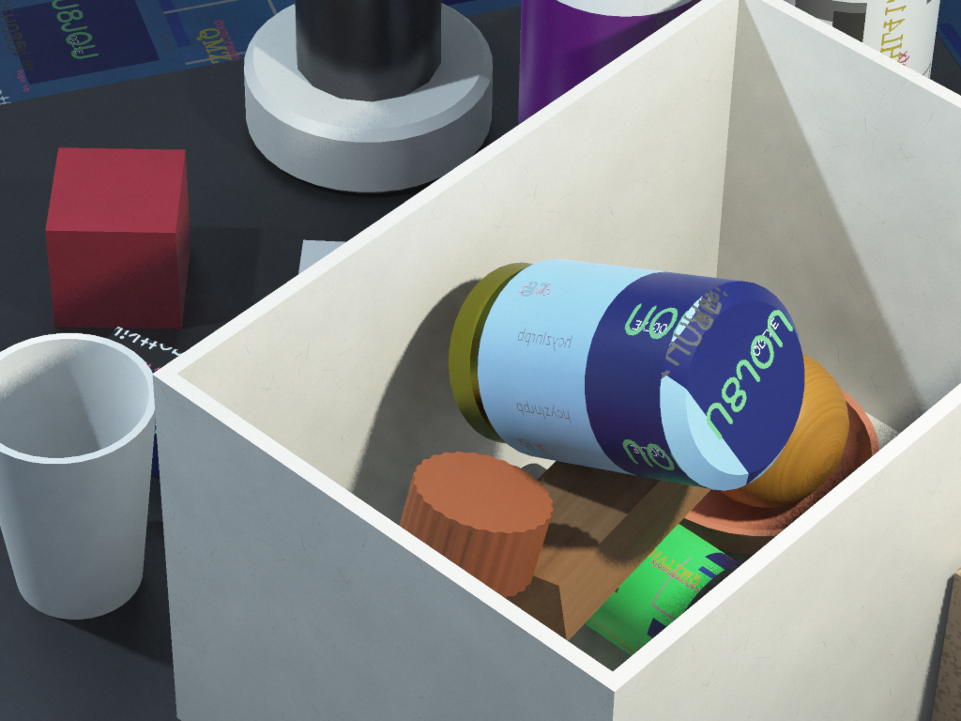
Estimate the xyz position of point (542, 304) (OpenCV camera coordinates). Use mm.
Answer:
(21, -19, 1157)

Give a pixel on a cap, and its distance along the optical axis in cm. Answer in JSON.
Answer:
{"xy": [480, 516], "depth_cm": 112.6}

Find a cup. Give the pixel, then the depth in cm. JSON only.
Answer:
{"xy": [81, 499], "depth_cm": 120.1}

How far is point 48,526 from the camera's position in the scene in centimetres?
121.2

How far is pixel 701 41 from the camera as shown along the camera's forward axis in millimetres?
1259

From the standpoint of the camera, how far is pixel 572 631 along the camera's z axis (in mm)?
1166

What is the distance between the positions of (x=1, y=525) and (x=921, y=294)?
354 millimetres

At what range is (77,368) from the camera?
123.9cm

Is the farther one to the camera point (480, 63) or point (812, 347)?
point (480, 63)

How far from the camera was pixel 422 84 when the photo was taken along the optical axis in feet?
4.700

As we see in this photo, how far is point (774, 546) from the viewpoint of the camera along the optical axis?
105.1 cm

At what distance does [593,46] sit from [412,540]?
306 millimetres

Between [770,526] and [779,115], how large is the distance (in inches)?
6.14

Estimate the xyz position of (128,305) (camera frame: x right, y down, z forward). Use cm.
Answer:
(-14.2, -2.2, 136.3)

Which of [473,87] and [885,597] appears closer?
[885,597]

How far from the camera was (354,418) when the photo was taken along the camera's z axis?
1.201 meters

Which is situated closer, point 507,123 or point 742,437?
point 742,437

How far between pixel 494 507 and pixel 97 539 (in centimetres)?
16.9

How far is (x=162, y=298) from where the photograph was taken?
1.360 meters
